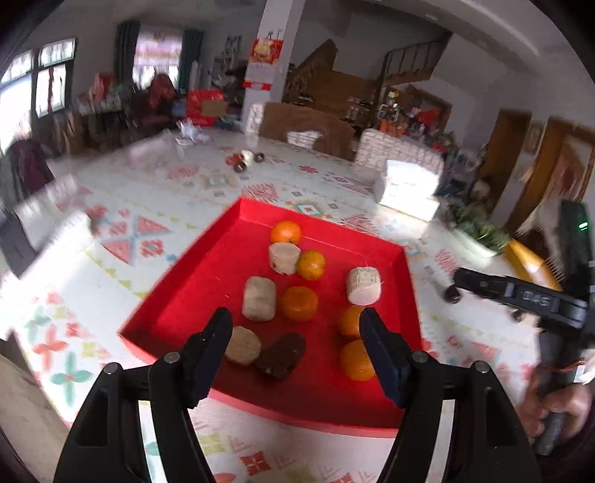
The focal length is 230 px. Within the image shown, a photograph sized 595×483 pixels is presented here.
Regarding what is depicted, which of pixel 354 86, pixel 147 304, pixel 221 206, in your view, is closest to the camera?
pixel 147 304

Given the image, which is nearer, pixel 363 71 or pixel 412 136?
pixel 412 136

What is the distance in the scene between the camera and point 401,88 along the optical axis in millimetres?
3346

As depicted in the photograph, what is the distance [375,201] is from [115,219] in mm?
500

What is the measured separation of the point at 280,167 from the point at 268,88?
87.81 inches

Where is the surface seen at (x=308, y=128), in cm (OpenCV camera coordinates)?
(4.8, -50.9, 85.8)

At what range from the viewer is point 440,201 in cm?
65.5

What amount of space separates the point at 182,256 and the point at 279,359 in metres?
0.124

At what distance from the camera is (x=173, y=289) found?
0.188 meters

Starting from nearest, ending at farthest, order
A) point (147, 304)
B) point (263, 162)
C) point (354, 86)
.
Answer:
point (147, 304) → point (263, 162) → point (354, 86)

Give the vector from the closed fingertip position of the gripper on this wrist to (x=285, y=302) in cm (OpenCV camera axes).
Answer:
(-1.0, 1.0, 6.2)

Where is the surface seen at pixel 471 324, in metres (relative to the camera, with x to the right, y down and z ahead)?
(0.247, 0.104, 0.241)

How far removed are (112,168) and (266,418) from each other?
1.892ft

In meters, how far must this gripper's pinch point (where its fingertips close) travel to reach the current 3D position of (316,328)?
0.082

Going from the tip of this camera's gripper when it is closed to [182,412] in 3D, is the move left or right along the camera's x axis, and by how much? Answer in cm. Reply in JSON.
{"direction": "left", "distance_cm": 3.2}

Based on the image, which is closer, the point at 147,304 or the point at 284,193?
the point at 147,304

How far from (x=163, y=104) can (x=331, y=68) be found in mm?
3166

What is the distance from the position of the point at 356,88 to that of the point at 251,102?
84.64 inches

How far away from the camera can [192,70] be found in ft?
14.142

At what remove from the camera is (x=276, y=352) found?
15.1 centimetres

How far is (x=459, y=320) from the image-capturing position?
0.244 meters

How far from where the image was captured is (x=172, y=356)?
0.226ft

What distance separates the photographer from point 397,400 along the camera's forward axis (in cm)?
6.2

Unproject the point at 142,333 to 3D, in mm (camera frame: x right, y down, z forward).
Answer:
(-126, 67, 147)

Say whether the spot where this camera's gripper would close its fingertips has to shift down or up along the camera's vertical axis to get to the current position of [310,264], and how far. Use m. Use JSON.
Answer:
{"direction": "up", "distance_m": 0.021}

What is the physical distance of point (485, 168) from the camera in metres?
2.656

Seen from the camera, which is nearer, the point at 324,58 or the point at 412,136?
the point at 412,136
